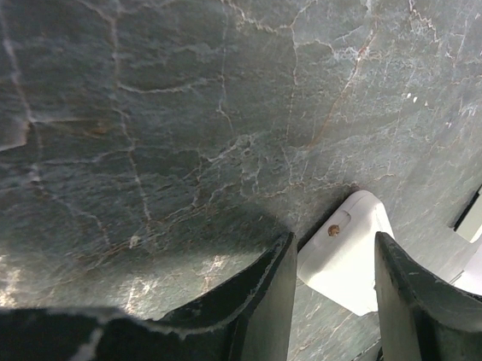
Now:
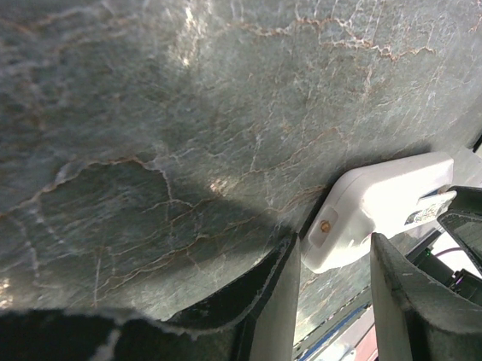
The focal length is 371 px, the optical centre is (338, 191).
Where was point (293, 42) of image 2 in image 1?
[288, 194]
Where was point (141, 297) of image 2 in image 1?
hidden
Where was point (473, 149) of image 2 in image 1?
[453, 228]
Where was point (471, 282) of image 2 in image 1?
hidden
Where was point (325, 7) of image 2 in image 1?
[307, 173]
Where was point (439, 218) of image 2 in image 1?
hidden
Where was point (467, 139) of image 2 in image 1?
[445, 221]
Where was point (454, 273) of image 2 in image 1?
hidden
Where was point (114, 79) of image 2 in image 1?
[190, 232]
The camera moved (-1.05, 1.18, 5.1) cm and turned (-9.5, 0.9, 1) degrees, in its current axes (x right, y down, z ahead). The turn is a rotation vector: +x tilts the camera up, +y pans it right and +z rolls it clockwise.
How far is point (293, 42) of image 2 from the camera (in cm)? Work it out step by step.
Same point in image 1: (288, 194)
Lens distortion: small
With the camera's turn undone = (288, 194) rotated by (9.5, -0.9, -1) degrees = (281, 133)
Disparity in y = 133 - 42 = 91 px
Pixels from centre = 133 - 191 = -58 px
Depth = (focal length * move down - pixels from centre * move ahead) / disparity = (371 * 1.18 - (-58) * 5.1) / 91 = (437.78 - (-295.8)) / 91 = 733.58 / 91 = 8.1 cm
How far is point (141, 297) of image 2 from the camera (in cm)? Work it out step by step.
Same point in image 1: hidden, so can't triangulate
Depth ≈ 9.6 cm
